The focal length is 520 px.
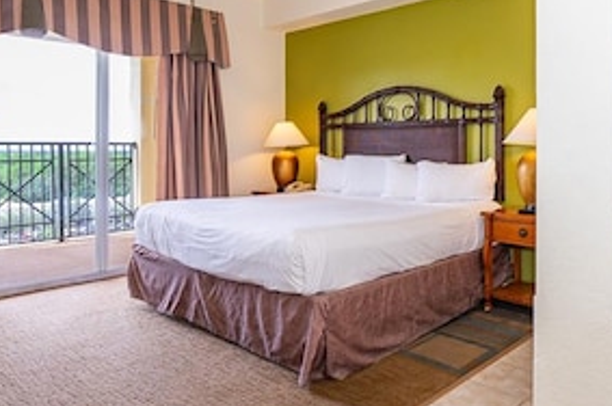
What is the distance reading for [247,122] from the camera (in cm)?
545

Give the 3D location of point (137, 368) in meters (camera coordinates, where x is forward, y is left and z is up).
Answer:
(2.84, 0.81, -0.79)

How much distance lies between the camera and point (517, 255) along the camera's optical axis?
3.81m

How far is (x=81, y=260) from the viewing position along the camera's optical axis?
5.28 meters

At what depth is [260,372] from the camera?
272 centimetres

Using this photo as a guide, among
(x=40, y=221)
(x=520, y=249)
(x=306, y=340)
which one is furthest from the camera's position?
(x=40, y=221)

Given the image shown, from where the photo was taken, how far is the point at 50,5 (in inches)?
158

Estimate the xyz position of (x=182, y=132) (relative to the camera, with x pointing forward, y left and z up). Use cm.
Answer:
(482, 108, 68)

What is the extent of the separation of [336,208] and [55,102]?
2.68 meters

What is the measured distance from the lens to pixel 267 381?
2627 mm

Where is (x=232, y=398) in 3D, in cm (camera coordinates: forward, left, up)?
(247, 30, -83)

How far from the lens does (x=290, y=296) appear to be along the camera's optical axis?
2.66m

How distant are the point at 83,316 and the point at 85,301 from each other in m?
0.38

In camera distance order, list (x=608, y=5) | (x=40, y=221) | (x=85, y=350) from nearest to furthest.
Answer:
(x=608, y=5), (x=85, y=350), (x=40, y=221)

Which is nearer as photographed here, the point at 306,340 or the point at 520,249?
the point at 306,340

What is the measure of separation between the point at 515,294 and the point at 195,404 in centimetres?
219

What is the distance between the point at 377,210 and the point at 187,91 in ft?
7.55

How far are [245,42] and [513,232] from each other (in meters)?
3.35

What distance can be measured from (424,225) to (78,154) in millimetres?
4082

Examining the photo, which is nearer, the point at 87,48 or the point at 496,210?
the point at 496,210

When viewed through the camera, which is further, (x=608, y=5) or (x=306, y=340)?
(x=306, y=340)

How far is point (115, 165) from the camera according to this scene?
5.00 m

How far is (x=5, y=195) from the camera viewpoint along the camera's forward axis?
567 centimetres
